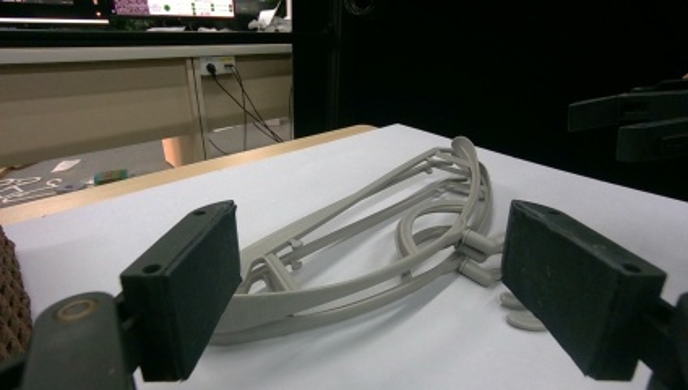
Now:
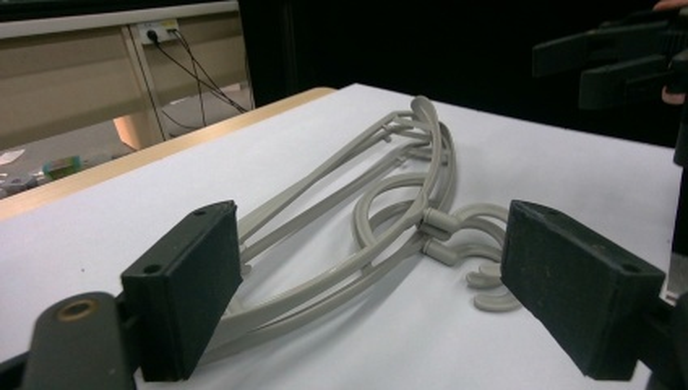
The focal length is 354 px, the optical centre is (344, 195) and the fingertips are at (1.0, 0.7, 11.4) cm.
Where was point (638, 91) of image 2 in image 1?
[674, 147]
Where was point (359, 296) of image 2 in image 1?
[399, 301]
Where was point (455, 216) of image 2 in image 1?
[492, 239]
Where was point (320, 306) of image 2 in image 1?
[363, 303]
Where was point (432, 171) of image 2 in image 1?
[470, 201]
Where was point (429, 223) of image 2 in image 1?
[467, 244]
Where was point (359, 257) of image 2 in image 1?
[399, 263]
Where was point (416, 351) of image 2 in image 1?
[451, 354]
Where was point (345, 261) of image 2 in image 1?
[387, 265]
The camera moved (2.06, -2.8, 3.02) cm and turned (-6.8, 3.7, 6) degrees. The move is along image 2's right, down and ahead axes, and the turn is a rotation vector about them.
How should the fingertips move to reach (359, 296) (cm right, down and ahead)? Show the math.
Same point in image 1: (399, 301)
Lens distortion: small
With the camera's turn undone = (399, 301) rotated by (6.8, -3.7, -6) degrees = (383, 251)
Disparity in y = 251 - 296 = -45 px
Pixels from centre = 251 - 195 = 56 px
Depth = (focal length × move down - pixels from centre × move ahead) / disparity = (354 × (-2.8) - 56 × 3.02) / (-45) = (-991.2 - 169.12) / (-45) = -1160.32 / (-45) = 25.8 cm
Right of the camera = (x - centre x) × depth / focal length = (359 - 344) × 25.8 / 354 = 1.1 cm
Down from the camera = (y - centre y) × depth / focal length = (296 - 195) × 25.8 / 354 = 7.4 cm
Offset = (right, down, depth) - fingertips = (1.1, 7.4, 25.8) - (1.0, 0.7, 11.4) = (0.1, 6.7, 14.4) cm
Between the fingers? no
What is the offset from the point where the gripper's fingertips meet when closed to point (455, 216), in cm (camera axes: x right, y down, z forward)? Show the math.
Same point in image 1: (492, 239)
Lens distortion: small
With the camera's turn undone = (492, 239) rotated by (6.8, -3.7, -6) degrees = (467, 182)
Disparity in y = 182 - 216 = -34 px
Pixels from centre = 182 - 195 = -13 px
Depth = (focal length × move down - pixels from centre × move ahead) / disparity = (354 × (-2.8) - (-13) × 3.02) / (-34) = (-991.2 - (-39.26)) / (-34) = -951.94 / (-34) = 28.0 cm
Right of the camera = (x - centre x) × depth / focal length = (455 - 344) × 28.0 / 354 = 8.8 cm
Down from the camera = (y - centre y) × depth / focal length = (216 - 195) × 28.0 / 354 = 1.7 cm
Offset = (right, down, depth) - fingertips = (8.8, 1.7, 28.0) - (1.0, 0.7, 11.4) = (7.8, 1.0, 16.6) cm
Between the fingers? no
